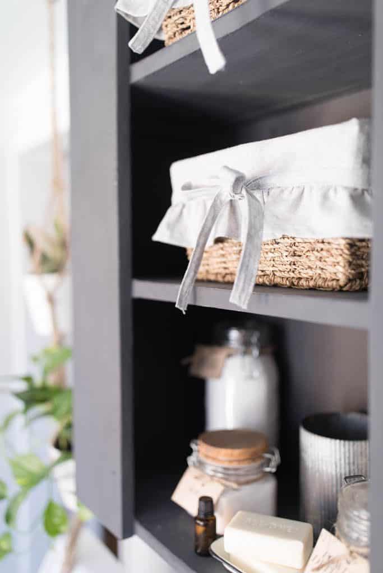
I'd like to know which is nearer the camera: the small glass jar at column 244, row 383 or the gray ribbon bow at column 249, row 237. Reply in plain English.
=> The gray ribbon bow, by the look of it.
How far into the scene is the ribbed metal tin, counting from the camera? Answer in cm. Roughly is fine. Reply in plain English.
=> Roughly 105 centimetres from the viewpoint.
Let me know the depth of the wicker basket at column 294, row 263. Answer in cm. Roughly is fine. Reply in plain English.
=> Roughly 93 centimetres from the viewpoint.
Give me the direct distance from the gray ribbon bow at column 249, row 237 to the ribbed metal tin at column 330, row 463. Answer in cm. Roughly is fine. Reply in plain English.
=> Just about 34 centimetres.
